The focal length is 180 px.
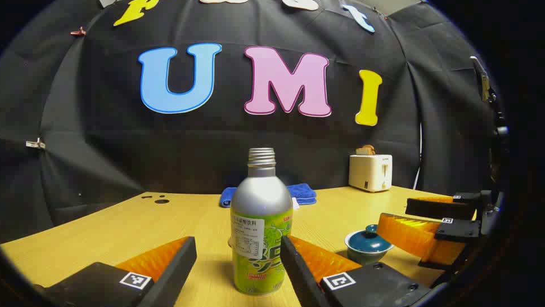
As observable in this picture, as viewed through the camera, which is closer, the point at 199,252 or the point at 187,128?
the point at 199,252

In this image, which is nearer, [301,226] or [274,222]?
[274,222]

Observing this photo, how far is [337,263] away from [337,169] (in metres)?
0.574

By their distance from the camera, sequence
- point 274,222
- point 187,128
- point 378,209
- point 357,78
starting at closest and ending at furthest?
point 274,222 → point 378,209 → point 187,128 → point 357,78

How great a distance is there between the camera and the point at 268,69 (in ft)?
1.515

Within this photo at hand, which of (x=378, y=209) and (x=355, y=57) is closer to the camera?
(x=378, y=209)

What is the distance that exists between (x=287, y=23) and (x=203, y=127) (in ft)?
1.591

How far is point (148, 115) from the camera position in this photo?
0.410 metres

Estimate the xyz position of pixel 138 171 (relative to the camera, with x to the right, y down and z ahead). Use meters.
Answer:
(-0.411, 0.064, 0.444)

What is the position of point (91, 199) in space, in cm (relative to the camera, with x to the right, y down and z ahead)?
(-56.9, 17.1, 33.6)

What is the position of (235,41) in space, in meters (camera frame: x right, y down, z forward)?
(-0.089, -0.375, 0.427)

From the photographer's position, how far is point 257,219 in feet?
0.389

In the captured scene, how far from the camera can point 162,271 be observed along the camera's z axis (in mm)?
64

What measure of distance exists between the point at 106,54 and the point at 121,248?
668 mm

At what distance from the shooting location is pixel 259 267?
12.0 cm

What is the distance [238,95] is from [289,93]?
0.486 ft

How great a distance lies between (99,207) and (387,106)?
1185mm

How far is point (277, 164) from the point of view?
55.3 cm

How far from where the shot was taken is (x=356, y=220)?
0.323m

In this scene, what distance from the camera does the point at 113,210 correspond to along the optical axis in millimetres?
290

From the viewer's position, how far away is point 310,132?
0.556m

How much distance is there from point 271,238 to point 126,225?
1.031 feet

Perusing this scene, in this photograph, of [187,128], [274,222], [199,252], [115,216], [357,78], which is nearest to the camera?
[274,222]
